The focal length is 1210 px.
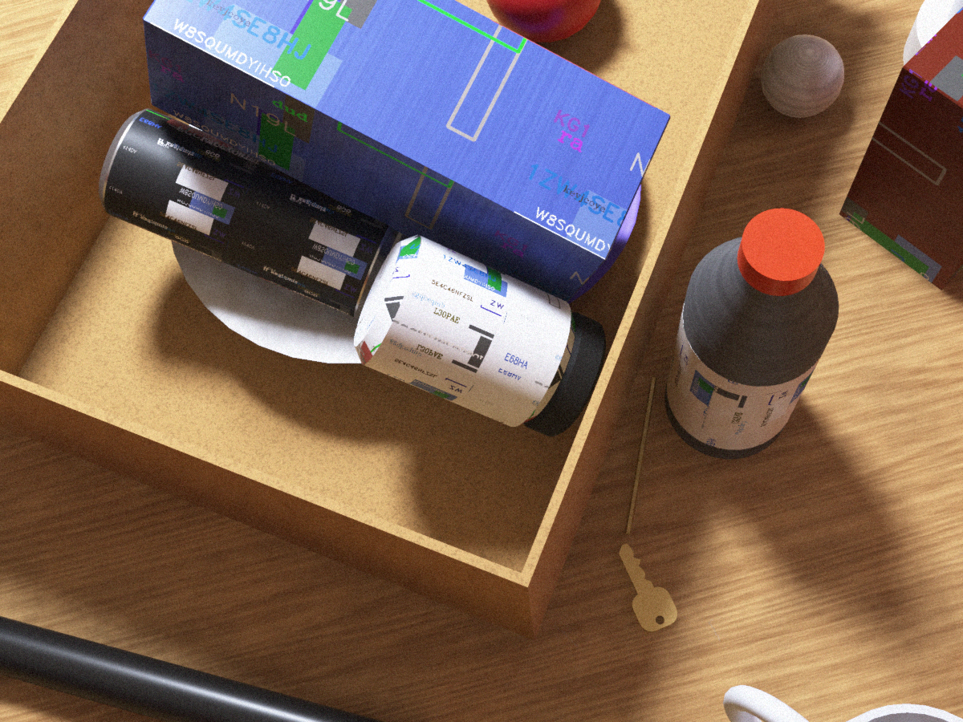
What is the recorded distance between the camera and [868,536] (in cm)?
56.8

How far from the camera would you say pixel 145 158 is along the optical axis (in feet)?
1.779

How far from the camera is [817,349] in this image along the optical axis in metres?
0.481

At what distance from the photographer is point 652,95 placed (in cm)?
66.4

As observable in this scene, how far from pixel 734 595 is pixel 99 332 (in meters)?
0.347

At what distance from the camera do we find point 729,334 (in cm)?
47.6

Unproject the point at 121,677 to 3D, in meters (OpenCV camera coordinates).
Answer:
(-0.160, 0.141, 0.539)

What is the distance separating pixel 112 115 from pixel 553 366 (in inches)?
11.07

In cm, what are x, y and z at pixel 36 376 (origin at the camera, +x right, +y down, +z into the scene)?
(-22.9, 0.8, 62.3)

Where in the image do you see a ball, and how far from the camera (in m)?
(802, 75), 0.621 m

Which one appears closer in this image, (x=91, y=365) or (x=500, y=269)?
(x=500, y=269)

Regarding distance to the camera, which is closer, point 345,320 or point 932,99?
point 932,99

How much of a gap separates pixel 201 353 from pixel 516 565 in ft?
0.644

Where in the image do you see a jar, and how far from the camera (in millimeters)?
[479,338], 501 millimeters

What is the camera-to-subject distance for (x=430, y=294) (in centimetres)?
49.5

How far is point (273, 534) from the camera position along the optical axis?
583 millimetres

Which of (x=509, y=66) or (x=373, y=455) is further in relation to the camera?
(x=373, y=455)

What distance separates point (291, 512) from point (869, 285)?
0.315m

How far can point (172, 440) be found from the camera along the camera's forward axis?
47.9 centimetres
